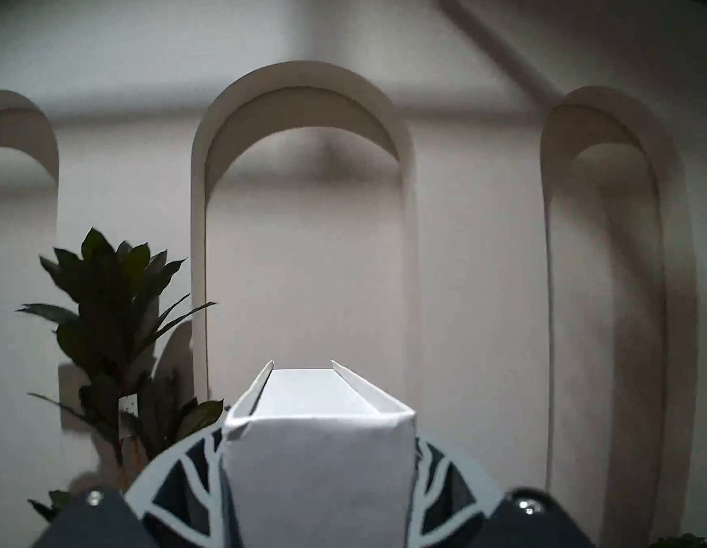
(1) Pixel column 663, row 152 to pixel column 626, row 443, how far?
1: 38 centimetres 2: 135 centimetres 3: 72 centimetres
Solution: 2: 135 centimetres
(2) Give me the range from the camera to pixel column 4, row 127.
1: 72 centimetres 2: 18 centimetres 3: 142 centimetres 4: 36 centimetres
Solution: 3: 142 centimetres
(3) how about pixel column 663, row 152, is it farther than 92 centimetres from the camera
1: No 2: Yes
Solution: 2: Yes
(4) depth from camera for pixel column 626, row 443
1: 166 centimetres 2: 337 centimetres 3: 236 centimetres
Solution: 1: 166 centimetres
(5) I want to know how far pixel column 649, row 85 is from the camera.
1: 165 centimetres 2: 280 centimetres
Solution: 1: 165 centimetres
